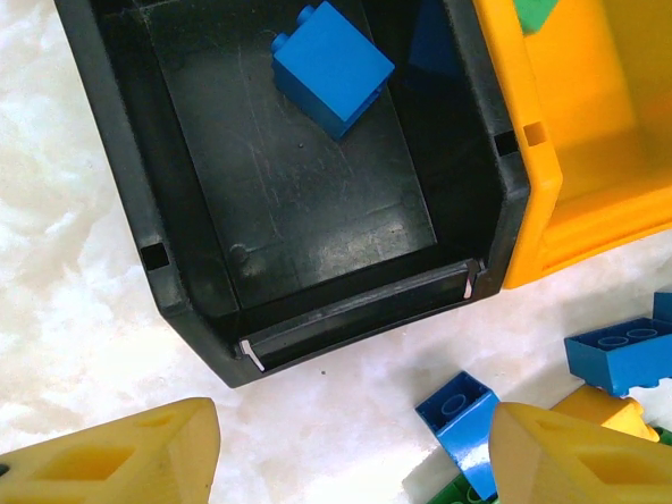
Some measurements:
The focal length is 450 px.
the blue brick distance along gripper axis	12.4 centimetres
the blue brick sideways correction	left by 0.9 centimetres
